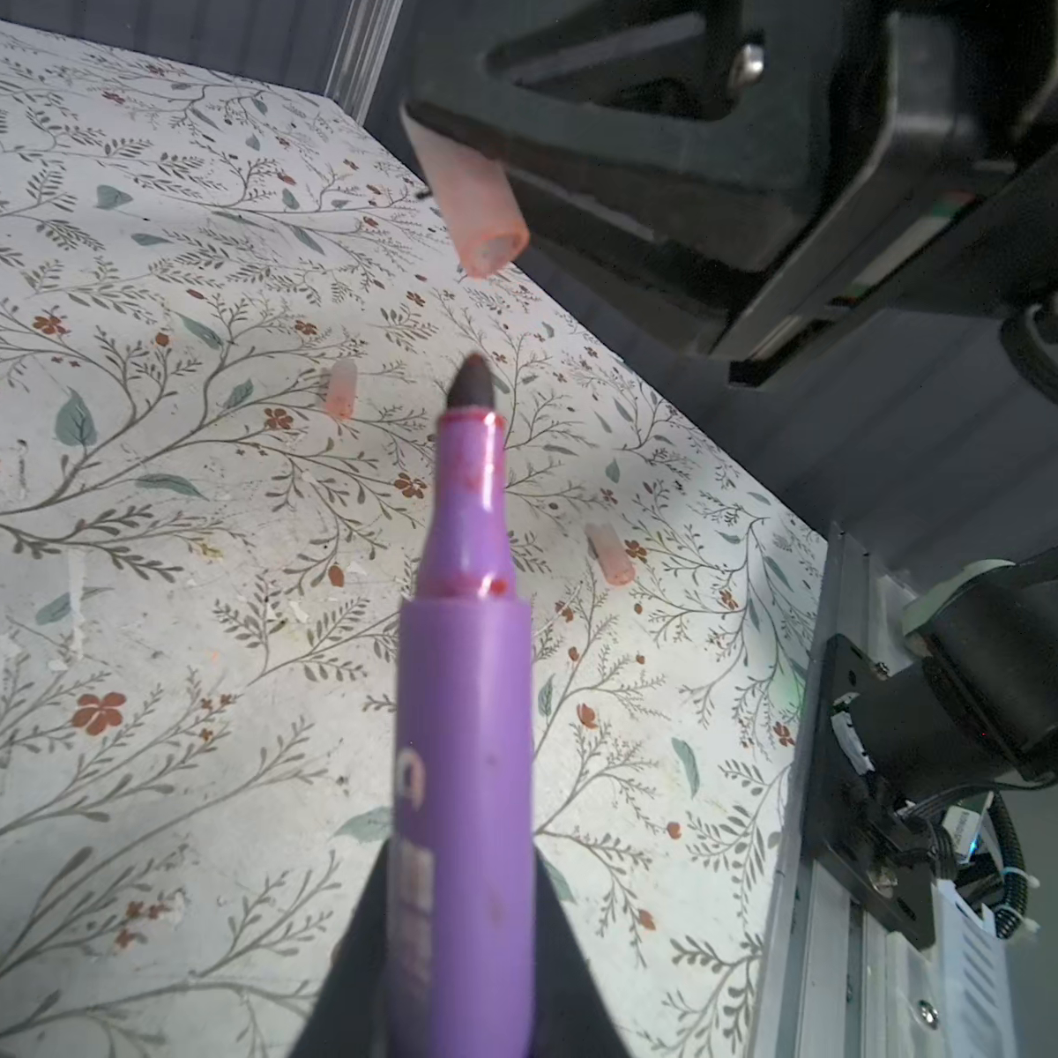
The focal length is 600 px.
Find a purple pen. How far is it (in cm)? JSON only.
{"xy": [462, 853], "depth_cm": 5.3}
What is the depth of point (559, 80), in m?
0.125
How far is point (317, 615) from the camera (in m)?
0.244
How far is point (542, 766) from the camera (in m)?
0.250
